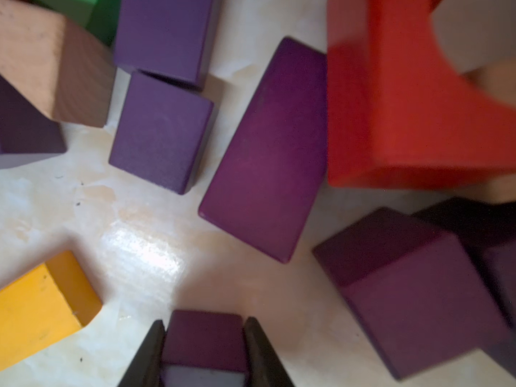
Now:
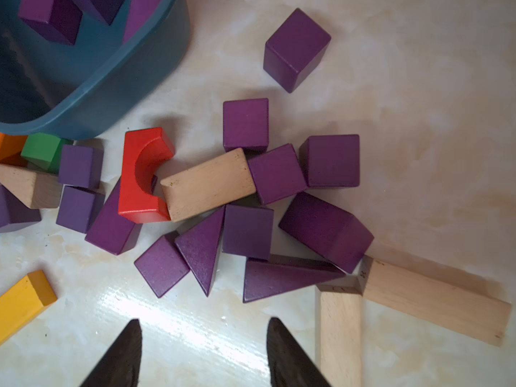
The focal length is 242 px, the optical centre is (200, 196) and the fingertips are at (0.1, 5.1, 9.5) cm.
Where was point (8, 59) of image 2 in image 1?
out of view
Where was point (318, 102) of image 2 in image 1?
out of view
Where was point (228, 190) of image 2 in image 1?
out of view
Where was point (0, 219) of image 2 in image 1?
out of view
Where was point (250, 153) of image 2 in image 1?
out of view
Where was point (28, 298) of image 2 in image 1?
[48, 311]
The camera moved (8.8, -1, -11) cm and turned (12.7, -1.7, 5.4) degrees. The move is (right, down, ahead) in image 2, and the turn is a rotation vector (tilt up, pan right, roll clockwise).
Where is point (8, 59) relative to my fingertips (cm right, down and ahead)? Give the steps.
Same point in image 1: out of view, so can't triangulate
Depth by eye ≈ 21.5 cm
Right of the camera ≈ -17.2 cm
Down from the camera ≈ -11.3 cm
Offset = (right, down, depth) - fingertips = (-17.2, -11.3, 21.5) - (0.1, 5.1, 9.5) = (-17.3, -16.4, 12.0) cm
Between the fingers? no
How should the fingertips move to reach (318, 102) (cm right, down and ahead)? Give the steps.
Same point in image 1: out of view, so can't triangulate
Depth by eye ≈ 17.8 cm
Right of the camera ≈ 8.6 cm
Down from the camera ≈ -6.4 cm
Offset = (right, down, depth) - fingertips = (8.6, -6.4, 17.8) - (0.1, 5.1, 9.5) = (8.5, -11.5, 8.3) cm
Between the fingers? no
